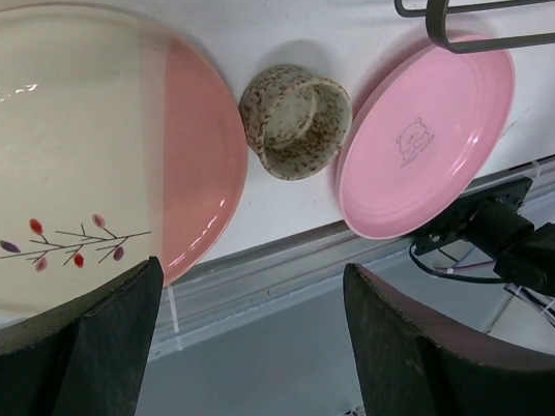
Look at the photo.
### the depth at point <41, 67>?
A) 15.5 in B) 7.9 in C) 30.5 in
B

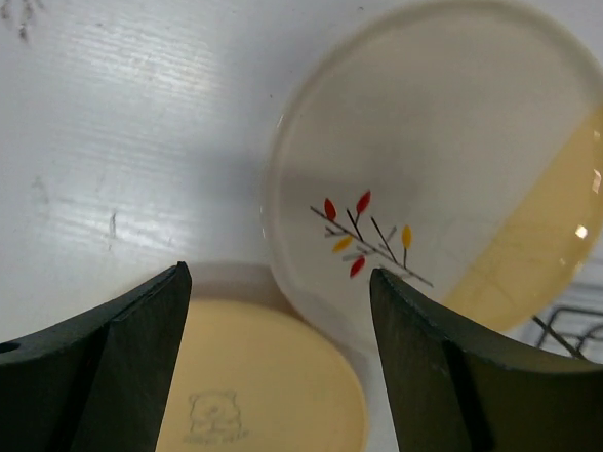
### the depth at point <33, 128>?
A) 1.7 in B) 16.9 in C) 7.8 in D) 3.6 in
C

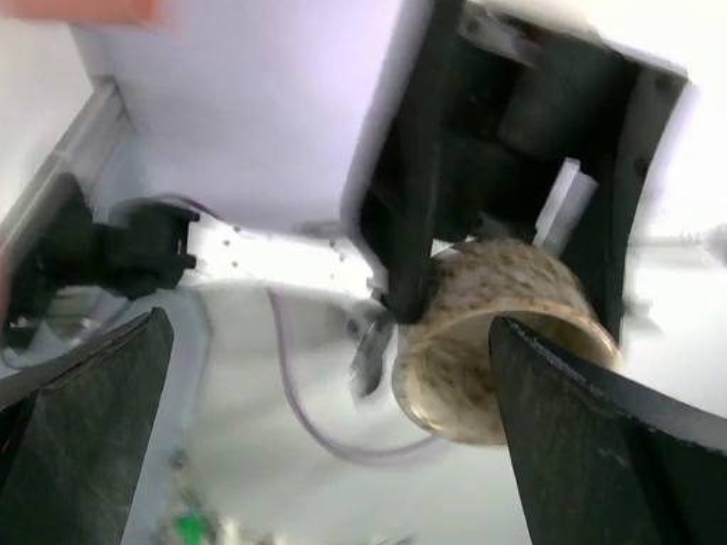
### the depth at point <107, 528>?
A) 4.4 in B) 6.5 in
A

